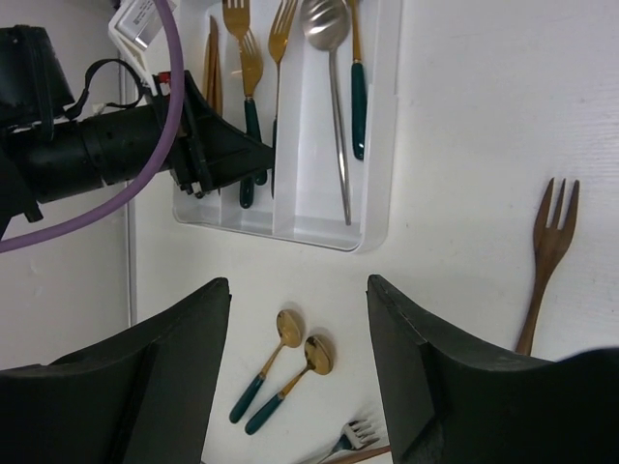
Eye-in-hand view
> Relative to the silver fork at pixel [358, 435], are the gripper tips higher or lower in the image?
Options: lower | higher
higher
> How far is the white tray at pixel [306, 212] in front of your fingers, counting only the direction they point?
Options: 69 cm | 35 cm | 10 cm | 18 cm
18 cm
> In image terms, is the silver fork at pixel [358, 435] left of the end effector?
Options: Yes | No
No
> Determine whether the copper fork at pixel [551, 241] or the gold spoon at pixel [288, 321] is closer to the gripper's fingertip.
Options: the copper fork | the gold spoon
the copper fork
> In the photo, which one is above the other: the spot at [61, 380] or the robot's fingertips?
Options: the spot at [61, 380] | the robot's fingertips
the robot's fingertips
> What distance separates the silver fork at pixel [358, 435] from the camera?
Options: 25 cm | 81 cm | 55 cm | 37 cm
37 cm
